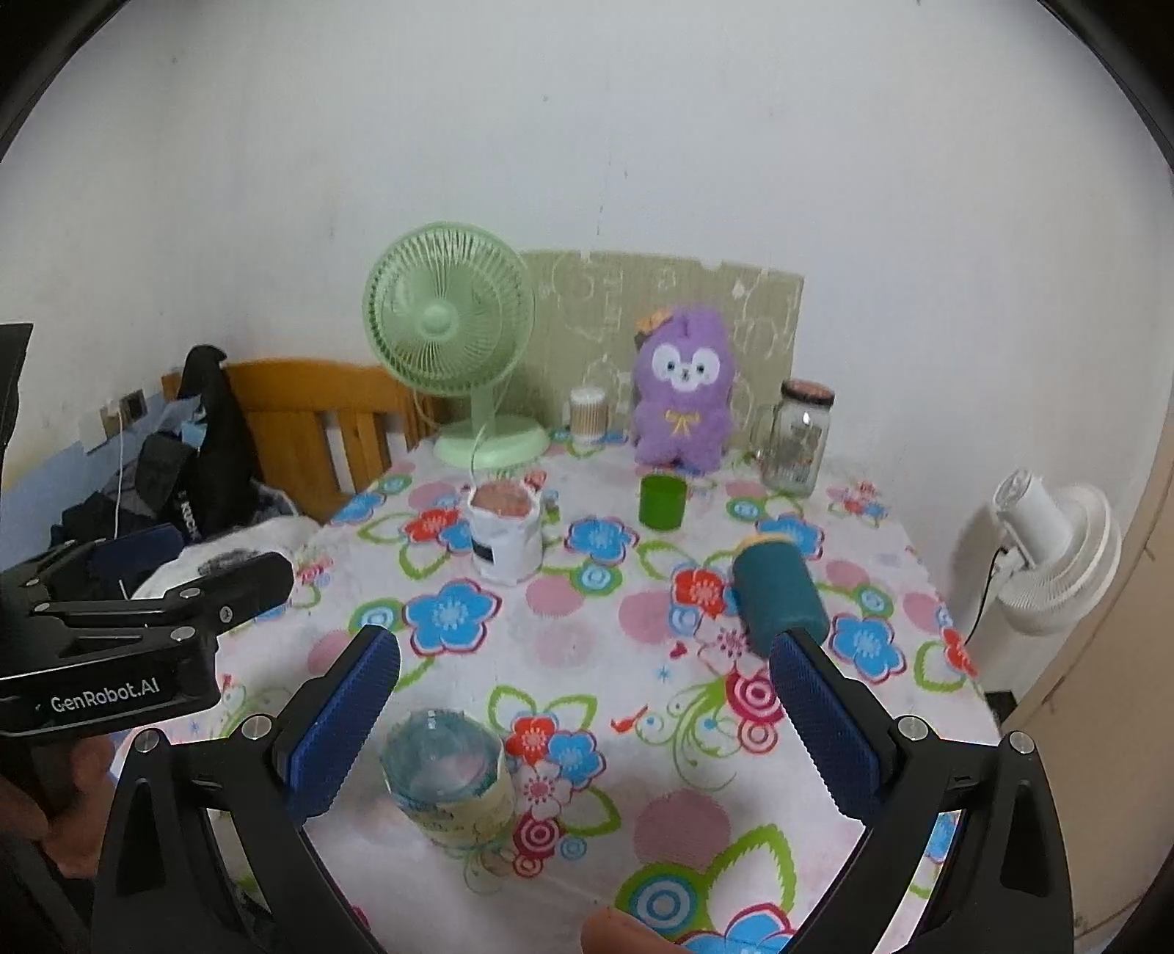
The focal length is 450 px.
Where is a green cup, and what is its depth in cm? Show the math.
Pixel: (662, 492)
Endpoints: (660, 530), (665, 474)
Apparent span = sqrt((665 - 660)**2 + (530 - 474)**2) = 56 px
Actual span ~ 6.4 cm
Distance from the camera = focal length * actual span / apparent span = 450 * 6.4 / 56 = 51.4 cm
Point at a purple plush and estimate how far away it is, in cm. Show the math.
Pixel: (682, 372)
Endpoints: (636, 386), (730, 390)
Apparent span = sqrt((730 - 636)**2 + (390 - 386)**2) = 94 px
Actual span ~ 13.0 cm
Distance from the camera = focal length * actual span / apparent span = 450 * 13.0 / 94 = 62.2 cm
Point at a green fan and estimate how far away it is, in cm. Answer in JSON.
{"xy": [446, 299], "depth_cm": 45.4}
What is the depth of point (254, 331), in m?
0.754
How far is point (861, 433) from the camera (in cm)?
63.1
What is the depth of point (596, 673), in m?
0.323
